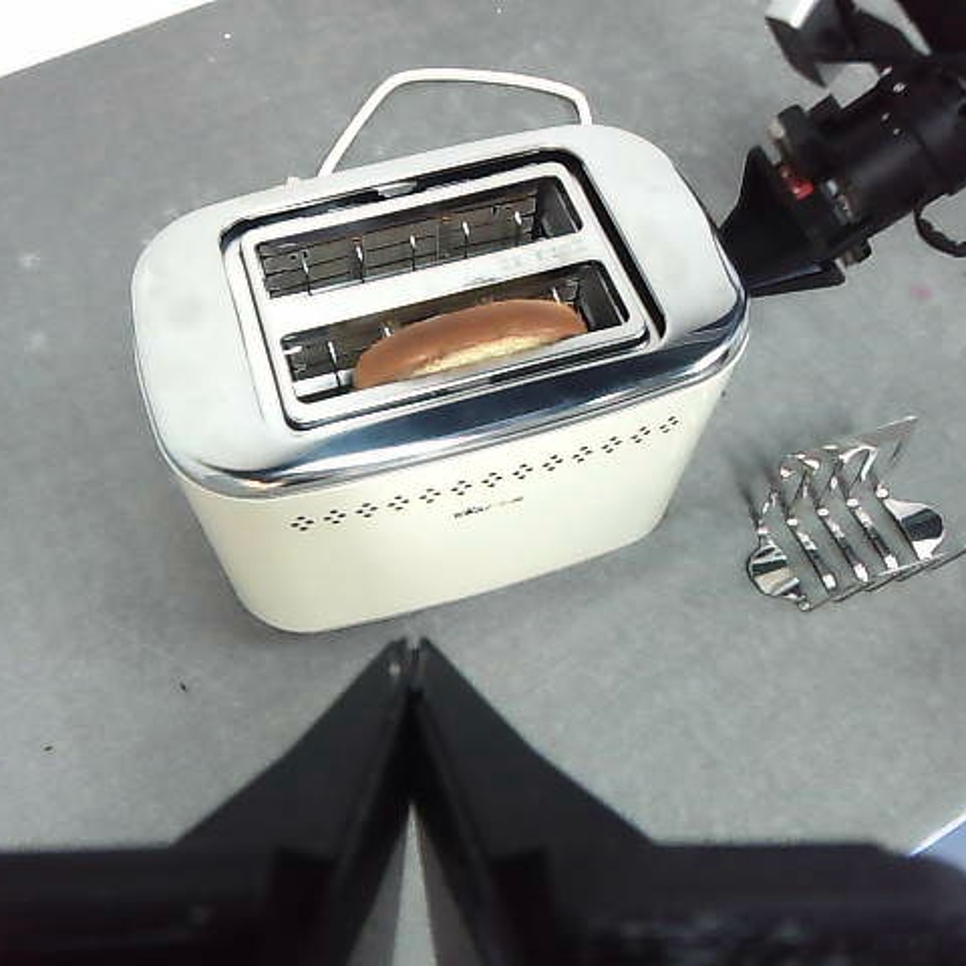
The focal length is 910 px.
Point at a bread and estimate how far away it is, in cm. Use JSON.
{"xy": [496, 331], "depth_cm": 35.7}
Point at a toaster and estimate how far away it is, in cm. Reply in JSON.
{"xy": [351, 504], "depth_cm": 36.2}
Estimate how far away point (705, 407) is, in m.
0.392
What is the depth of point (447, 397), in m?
0.351
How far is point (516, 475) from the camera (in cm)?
37.6
